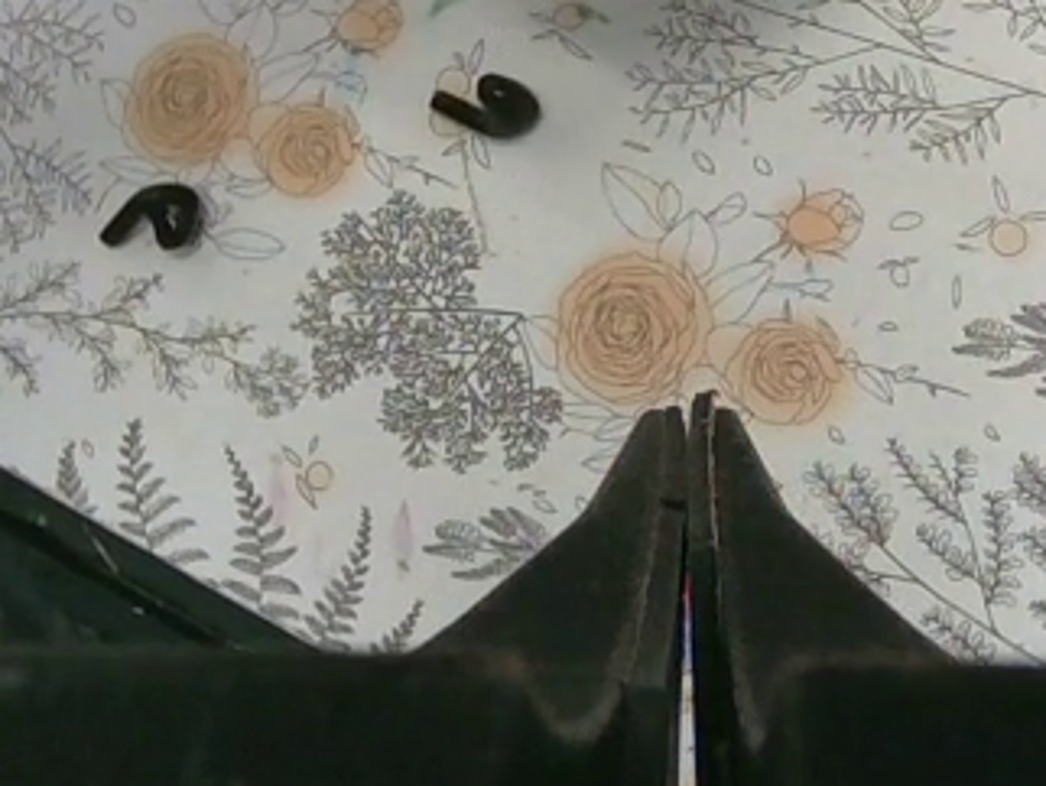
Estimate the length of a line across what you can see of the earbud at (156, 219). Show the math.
Real size: about 2.6 cm
Opposite edges: (112, 219), (203, 219)
Size in the image = 203 - 112 = 91 px
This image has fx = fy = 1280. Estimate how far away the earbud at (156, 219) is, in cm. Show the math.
Depth = focal length * real size / size in the image = 1280 * 2.6 / 91 = 36.6 cm
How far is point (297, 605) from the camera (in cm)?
32.8
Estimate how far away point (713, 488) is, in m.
0.115
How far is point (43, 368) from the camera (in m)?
0.353
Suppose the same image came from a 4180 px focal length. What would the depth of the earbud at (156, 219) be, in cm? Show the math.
Depth = focal length * real size / size in the image = 4180 * 2.6 / 91 = 119.4 cm
